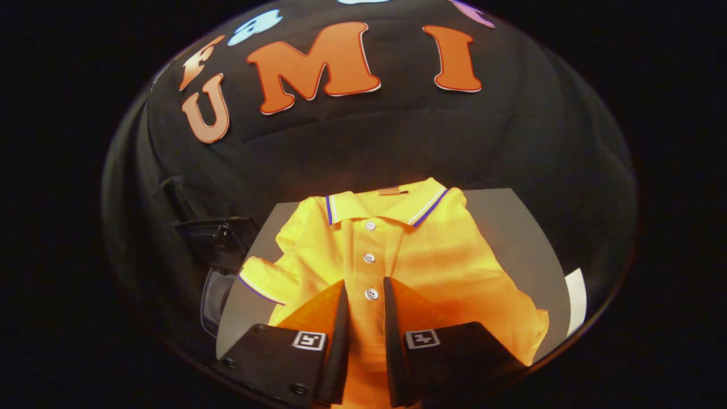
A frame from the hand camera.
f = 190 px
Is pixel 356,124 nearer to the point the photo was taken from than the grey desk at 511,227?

no

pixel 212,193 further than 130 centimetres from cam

no

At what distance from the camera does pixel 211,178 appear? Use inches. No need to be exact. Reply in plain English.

The estimated depth of pixel 211,178 from the camera is 27 inches.

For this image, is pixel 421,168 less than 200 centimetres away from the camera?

yes

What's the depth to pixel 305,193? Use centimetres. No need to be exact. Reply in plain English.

Relative to the camera, pixel 305,193 sits at a depth of 73 centimetres.

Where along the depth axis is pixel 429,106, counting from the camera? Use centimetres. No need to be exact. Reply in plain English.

From where the picture was taken, pixel 429,106 is about 44 centimetres away.

